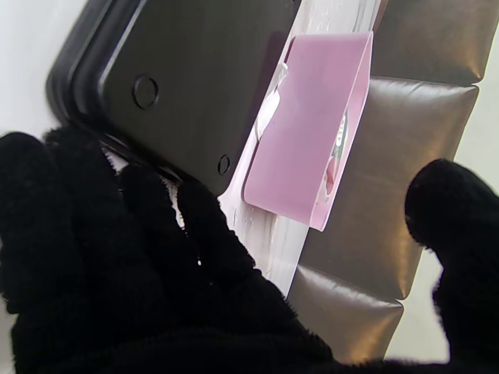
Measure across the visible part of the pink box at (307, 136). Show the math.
Real size ≈ 15.2 cm
Edge pixels: (282, 214), (340, 34)
Size in the image = √((340 - 282)² + (214 - 34)²) = 189 px
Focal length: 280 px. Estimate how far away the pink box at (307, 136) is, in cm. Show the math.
Distance from the camera = focal length × real size / size in the image = 280 × 15.2 / 189 = 22.5 cm
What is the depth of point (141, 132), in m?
0.097
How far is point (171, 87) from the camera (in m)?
0.104
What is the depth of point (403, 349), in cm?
44.4
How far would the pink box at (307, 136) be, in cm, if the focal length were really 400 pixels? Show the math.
Distance from the camera = focal length × real size / size in the image = 400 × 15.2 / 189 = 32.2 cm
